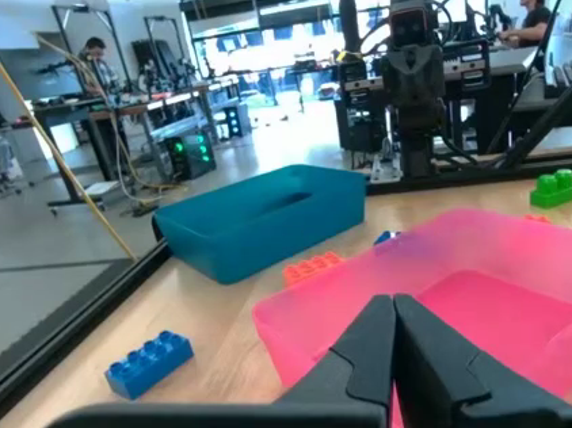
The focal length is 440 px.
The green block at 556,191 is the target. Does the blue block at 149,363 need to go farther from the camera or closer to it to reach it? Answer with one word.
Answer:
Farther
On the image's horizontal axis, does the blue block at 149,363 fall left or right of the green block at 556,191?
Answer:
Left
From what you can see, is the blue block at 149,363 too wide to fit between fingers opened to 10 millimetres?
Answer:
Yep
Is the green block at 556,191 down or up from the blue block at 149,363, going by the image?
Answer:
Up
